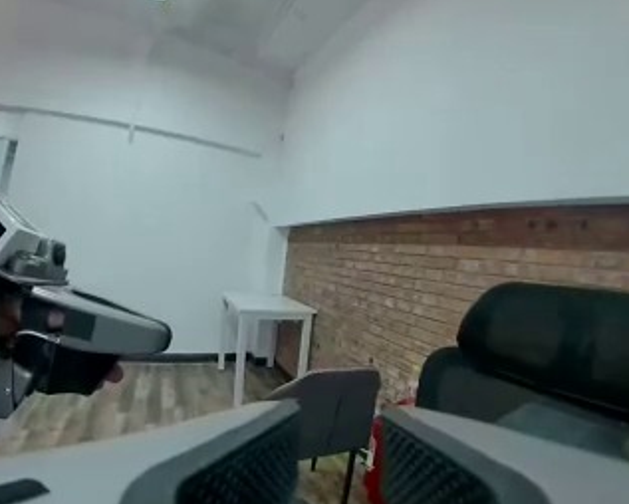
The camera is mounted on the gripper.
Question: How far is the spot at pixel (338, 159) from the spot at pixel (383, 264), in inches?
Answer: 29.8 in

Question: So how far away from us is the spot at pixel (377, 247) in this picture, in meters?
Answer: 1.645 m

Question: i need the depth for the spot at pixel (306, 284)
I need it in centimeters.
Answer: 236.2 cm

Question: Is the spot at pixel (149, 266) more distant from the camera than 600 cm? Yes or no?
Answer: no

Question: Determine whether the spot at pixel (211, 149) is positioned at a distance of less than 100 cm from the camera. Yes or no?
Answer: no

